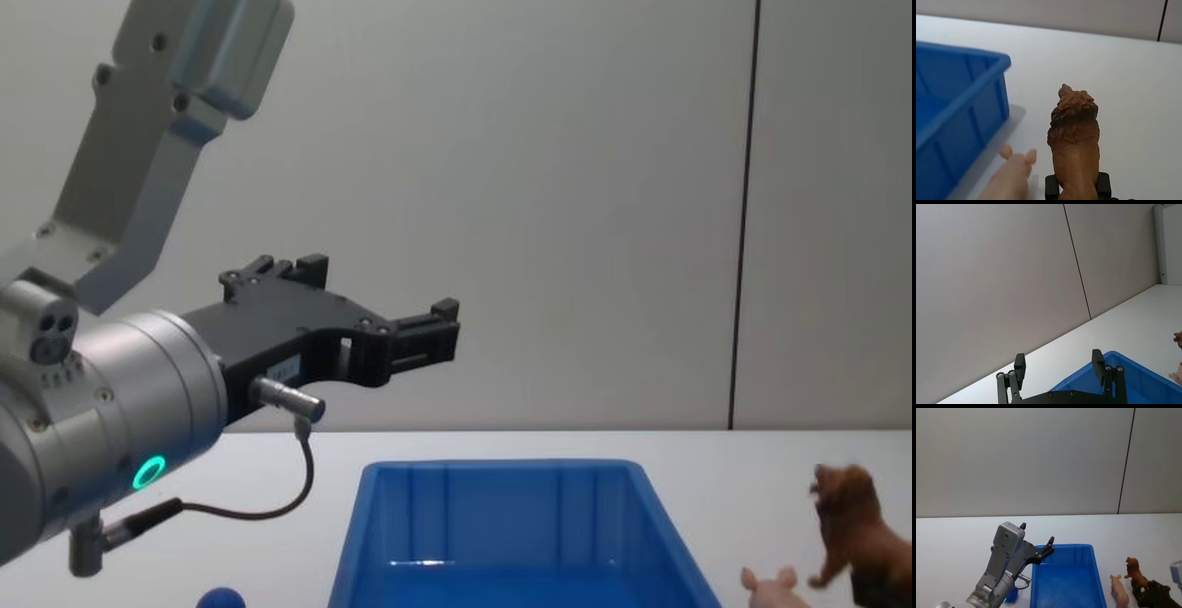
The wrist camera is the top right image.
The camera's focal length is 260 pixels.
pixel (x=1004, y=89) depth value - 28.3 cm
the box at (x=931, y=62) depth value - 31.5 cm
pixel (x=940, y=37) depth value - 50.9 cm
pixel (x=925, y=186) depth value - 19.5 cm
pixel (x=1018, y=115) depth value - 31.1 cm
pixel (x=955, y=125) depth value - 21.6 cm
